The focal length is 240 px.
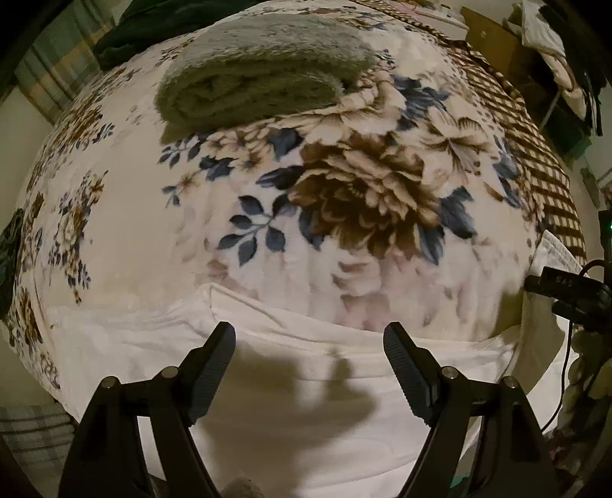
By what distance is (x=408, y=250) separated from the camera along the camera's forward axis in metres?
0.203

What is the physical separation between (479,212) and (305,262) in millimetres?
199

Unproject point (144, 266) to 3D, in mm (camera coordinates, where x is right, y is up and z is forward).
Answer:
(-191, -7, 224)

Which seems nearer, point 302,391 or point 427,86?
point 302,391

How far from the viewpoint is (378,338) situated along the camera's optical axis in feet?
0.631

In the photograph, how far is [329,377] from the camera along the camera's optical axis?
0.187 m

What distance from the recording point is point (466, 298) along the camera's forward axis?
0.189 meters

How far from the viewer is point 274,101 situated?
0.792ft

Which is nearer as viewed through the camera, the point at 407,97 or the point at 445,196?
the point at 445,196

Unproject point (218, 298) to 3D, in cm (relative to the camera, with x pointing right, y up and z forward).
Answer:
(-8.6, -3.7, 21.2)

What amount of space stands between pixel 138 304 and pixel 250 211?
0.173 meters

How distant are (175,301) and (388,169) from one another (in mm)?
264

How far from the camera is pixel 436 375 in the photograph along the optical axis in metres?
0.071

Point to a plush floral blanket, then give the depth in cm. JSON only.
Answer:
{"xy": [363, 199], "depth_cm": 21.7}

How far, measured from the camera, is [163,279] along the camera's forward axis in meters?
0.220

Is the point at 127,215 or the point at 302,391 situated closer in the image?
the point at 302,391

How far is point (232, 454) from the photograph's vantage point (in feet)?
0.557

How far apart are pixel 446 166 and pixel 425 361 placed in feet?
0.770

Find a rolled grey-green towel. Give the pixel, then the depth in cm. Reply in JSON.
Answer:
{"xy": [260, 77], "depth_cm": 20.5}
